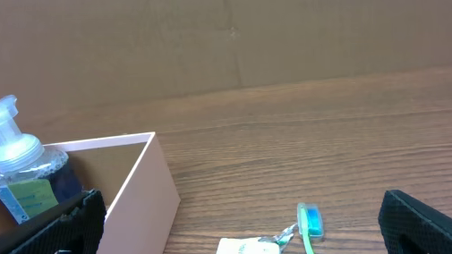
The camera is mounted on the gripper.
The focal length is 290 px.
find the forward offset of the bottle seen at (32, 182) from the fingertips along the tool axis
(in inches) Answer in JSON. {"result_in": 6.4}
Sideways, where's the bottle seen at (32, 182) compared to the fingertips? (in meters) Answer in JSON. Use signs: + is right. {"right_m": -0.214}
